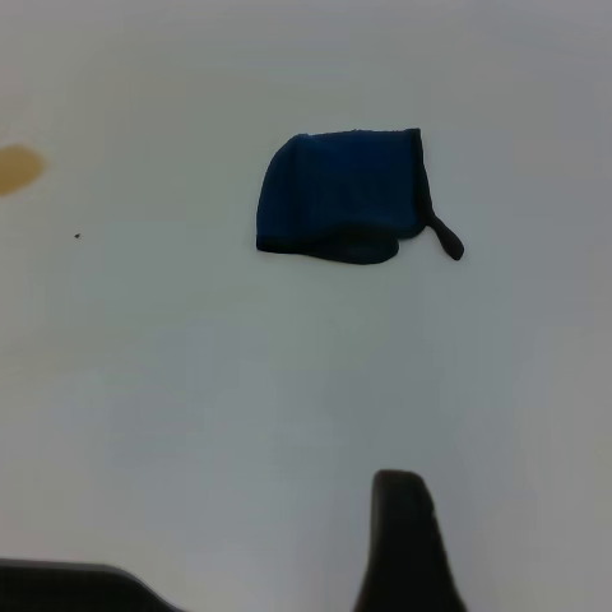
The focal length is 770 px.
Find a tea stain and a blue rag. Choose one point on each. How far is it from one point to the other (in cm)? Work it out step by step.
Tea stain: at (1, 174), depth ≈ 63.6 cm
Blue rag: at (343, 199), depth ≈ 60.4 cm
Difference across the image ≈ 27.6 cm
Depth difference = 63.6 - 60.4 = 3.2 cm
Total distance = √(difference across the image² + depth difference²) = √(27.6² + 3.2²) = 27.8 cm
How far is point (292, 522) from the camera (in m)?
0.482
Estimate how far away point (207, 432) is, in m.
0.514
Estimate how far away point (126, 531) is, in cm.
48.0
